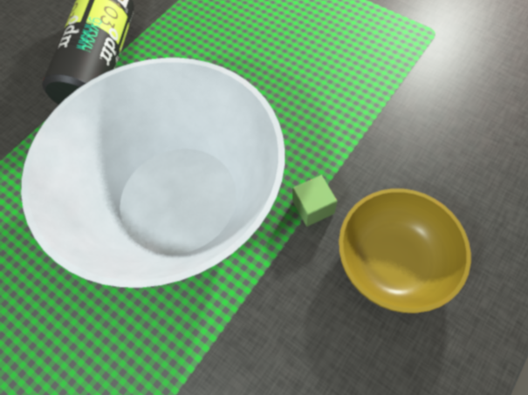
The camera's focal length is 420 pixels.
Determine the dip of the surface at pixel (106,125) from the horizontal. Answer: 61°
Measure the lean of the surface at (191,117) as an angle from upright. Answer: 31°
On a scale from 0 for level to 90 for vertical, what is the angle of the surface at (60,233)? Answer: 63°
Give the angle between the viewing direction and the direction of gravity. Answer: 26°
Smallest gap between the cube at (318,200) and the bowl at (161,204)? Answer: 26 millimeters
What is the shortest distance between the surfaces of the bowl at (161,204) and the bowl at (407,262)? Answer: 61 millimeters
